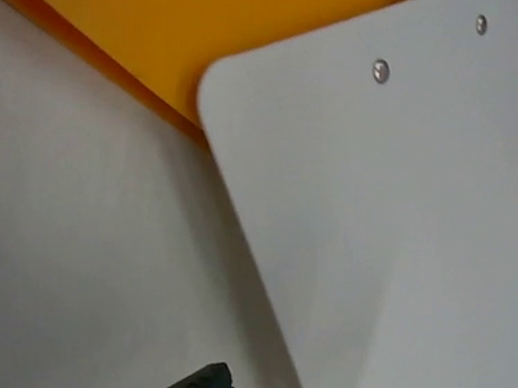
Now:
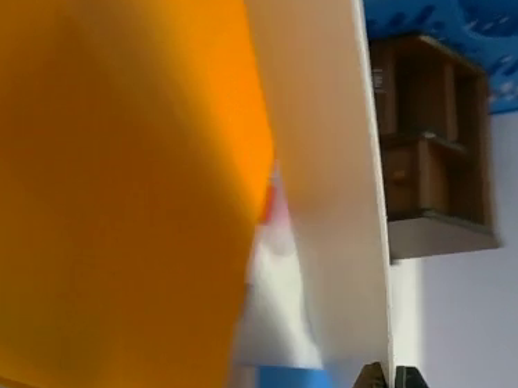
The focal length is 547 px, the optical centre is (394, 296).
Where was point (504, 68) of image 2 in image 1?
out of view
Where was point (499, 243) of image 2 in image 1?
out of view
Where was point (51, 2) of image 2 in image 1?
out of view
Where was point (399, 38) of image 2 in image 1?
out of view
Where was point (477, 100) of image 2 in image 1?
out of view
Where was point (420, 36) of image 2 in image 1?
out of view
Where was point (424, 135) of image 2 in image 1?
out of view
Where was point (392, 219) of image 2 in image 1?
out of view
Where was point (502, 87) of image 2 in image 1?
out of view
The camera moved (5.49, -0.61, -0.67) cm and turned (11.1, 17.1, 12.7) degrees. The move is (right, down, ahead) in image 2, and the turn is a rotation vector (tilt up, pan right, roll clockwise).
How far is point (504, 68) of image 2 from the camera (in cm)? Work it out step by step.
Match in image 1: out of view, so can't triangulate
Depth by eye: about 59.2 cm
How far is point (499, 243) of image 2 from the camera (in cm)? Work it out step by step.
Match in image 1: out of view, so can't triangulate
Depth by eye: about 55.0 cm
